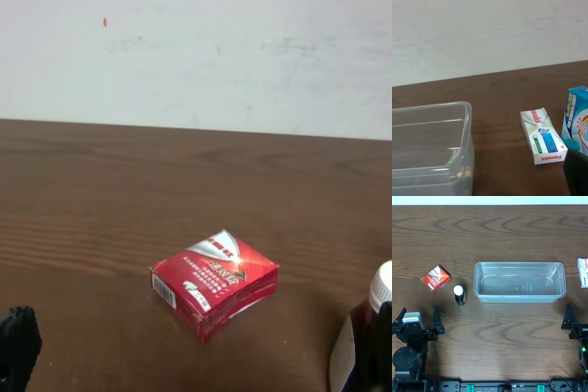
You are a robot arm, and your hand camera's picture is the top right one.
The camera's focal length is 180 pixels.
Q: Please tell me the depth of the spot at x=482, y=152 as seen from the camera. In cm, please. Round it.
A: about 31 centimetres
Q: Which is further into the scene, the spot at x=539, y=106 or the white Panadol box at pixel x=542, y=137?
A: the spot at x=539, y=106
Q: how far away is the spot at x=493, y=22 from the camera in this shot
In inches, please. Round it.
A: about 21 inches
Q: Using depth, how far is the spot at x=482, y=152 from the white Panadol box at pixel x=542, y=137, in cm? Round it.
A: about 11 centimetres
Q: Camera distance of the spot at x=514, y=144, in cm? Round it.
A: about 32 centimetres
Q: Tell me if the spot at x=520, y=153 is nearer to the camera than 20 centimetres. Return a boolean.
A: false
